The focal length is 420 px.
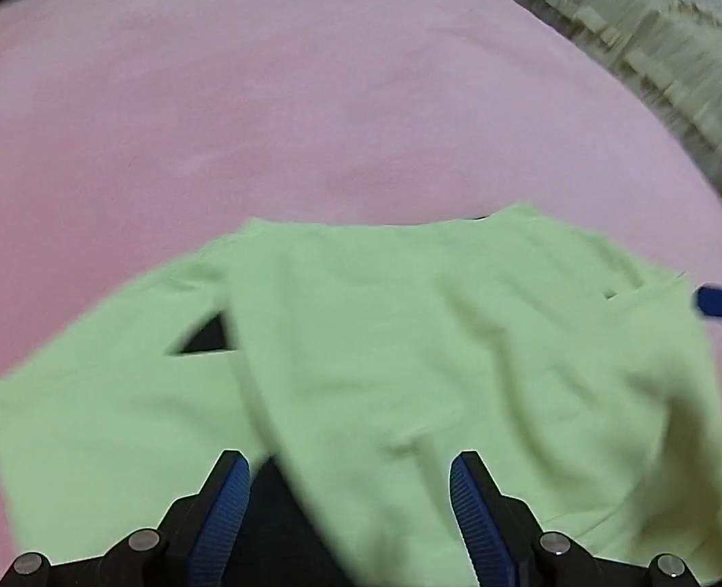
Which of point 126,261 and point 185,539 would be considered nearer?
point 185,539

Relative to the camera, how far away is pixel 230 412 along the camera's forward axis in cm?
22.2

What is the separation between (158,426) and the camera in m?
0.210

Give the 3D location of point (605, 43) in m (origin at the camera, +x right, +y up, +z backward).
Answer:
(0.847, 0.914, -1.094)

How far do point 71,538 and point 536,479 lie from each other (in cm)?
28.2

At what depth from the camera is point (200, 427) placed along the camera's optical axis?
21.4 centimetres

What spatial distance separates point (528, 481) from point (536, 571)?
7.09 inches

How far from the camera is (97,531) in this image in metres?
0.169

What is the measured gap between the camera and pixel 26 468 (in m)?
0.179

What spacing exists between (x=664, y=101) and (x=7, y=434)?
156.4 cm

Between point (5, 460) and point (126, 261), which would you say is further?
point (126, 261)

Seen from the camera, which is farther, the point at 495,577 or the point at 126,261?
the point at 126,261

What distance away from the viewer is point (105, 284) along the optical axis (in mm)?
259

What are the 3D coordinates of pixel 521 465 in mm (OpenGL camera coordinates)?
(100, -102, -228)

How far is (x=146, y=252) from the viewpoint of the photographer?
279 millimetres

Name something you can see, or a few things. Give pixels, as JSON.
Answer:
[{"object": "pink bed sheet", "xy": [245, 98]}, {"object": "light green garment", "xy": [415, 370]}]

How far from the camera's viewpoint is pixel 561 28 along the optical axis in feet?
4.123
